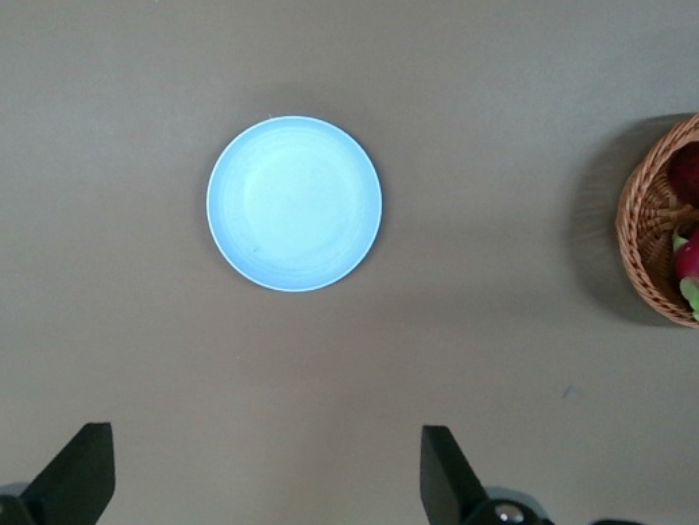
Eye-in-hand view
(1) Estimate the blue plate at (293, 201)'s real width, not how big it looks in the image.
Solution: Around 19.8 centimeters
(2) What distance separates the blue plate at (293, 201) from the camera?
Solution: Around 61.0 centimeters
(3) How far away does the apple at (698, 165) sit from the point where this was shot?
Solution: Around 54.2 centimeters
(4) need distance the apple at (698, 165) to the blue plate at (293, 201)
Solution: Around 43.1 centimeters
